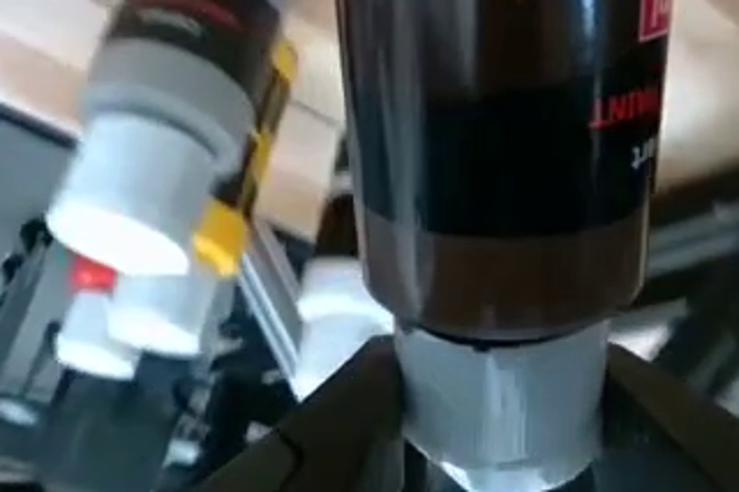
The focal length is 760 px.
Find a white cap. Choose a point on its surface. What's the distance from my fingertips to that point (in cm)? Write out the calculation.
Where the fingertips would meet: at (505, 375), depth ≈ 10.9 cm
White cap: at (142, 169), depth ≈ 14.0 cm
Forward = object depth − fingertip depth = 14.0 − 10.9 = 3.1 cm
Right of the fingertips ≈ -6.5 cm
Down from the fingertips ≈ -3.3 cm
Distance = √(forward² + right² + down²) = √(3.1² + (-6.5)² + (-3.3)²) = 7.9 cm
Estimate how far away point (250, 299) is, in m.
0.365
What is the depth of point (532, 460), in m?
0.091
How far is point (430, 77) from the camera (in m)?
0.073
